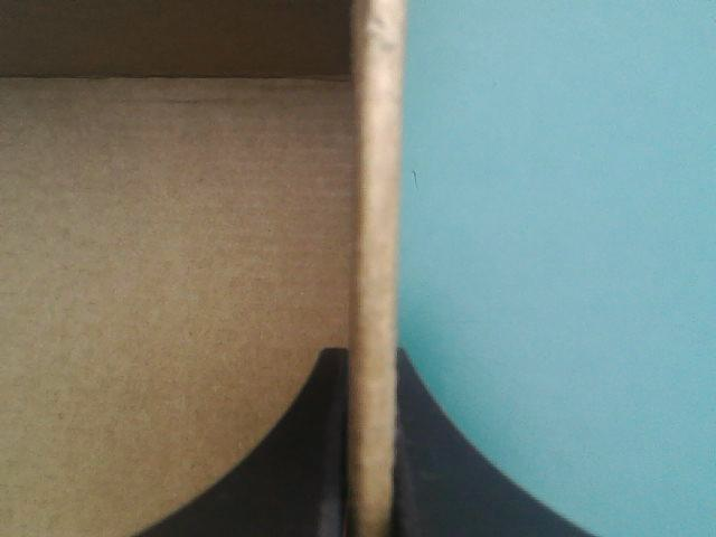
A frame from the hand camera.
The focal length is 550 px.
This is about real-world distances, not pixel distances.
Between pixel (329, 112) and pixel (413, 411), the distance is 9 centimeters.
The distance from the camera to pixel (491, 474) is 7 centimeters.
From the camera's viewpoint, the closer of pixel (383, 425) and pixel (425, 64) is pixel (383, 425).
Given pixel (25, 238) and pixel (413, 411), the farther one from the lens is pixel (25, 238).
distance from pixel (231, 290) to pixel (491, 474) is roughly 9 centimeters
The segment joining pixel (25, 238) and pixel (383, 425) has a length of 12 centimeters.
